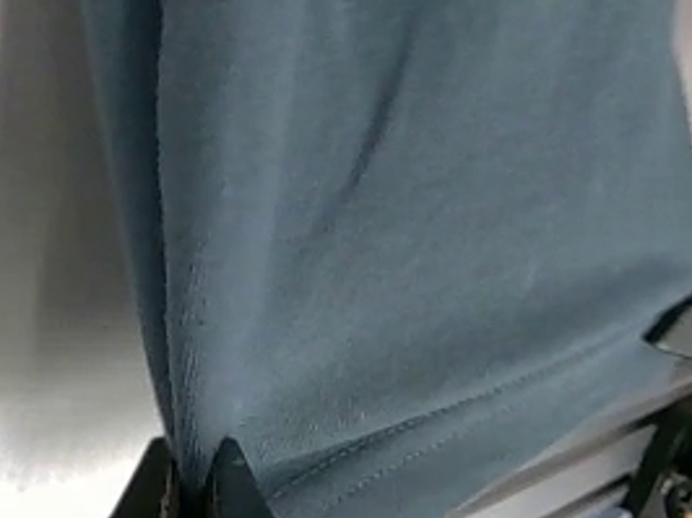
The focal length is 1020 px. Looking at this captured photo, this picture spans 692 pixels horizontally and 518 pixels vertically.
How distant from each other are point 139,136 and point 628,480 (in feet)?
1.145

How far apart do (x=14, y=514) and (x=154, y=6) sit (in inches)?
3.43

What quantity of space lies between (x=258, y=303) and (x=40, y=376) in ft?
0.123

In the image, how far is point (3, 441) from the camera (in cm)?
15.4

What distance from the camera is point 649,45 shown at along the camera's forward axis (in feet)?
0.725

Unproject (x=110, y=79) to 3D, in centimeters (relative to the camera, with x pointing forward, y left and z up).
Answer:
(13.7, 3.2, 2.5)

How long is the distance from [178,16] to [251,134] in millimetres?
20

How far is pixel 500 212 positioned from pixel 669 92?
0.059m

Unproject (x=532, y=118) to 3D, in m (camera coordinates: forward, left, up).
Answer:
(0.200, -0.035, 0.026)

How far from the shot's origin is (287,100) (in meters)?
0.157

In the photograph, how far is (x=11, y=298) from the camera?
144 millimetres

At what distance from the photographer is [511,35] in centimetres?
19.3

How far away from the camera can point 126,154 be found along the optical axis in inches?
5.51

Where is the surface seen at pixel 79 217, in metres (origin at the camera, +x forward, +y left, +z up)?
(0.148, 0.040, 0.006)

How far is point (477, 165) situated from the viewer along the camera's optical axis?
0.632ft

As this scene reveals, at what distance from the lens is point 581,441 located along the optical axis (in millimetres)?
369

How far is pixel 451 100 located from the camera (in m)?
0.186
